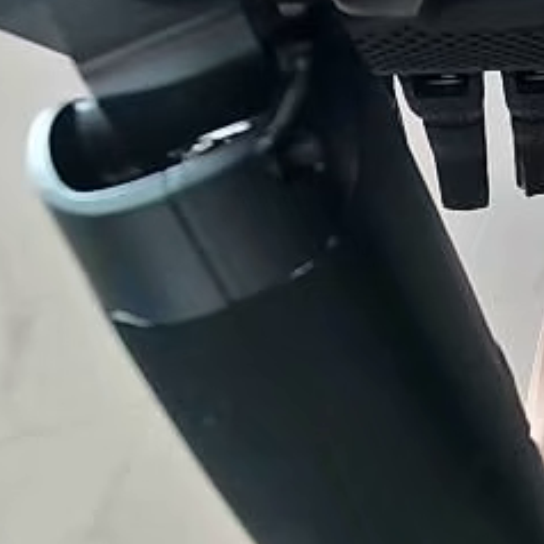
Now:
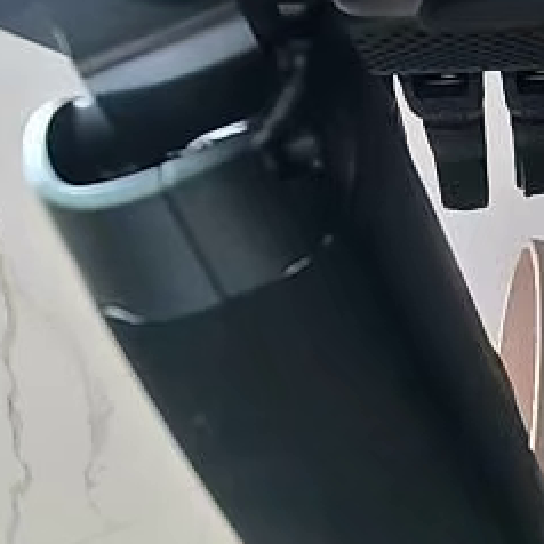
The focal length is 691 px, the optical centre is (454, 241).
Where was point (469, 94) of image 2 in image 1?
on the gripper
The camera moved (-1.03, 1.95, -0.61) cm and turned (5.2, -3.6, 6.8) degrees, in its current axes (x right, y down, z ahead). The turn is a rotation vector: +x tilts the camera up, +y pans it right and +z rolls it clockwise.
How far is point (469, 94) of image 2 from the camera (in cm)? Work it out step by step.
Same point in image 1: it moves with the camera, so can't triangulate
Depth ≈ 12.9 cm
